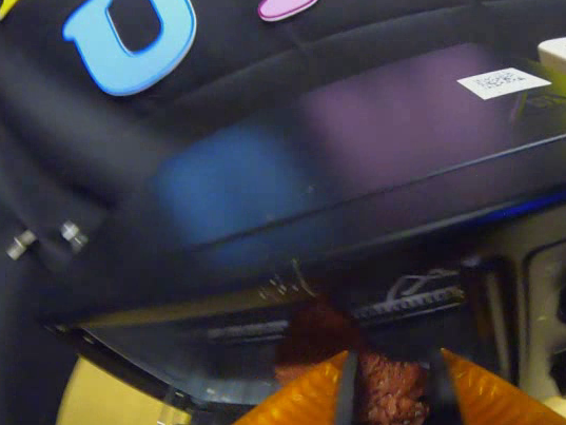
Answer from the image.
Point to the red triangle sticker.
This image doesn't seem to have a red triangle sticker in it.
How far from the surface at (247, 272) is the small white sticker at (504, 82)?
About 12.3 cm apart.
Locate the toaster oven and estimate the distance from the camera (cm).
(376, 223), 7.6 cm
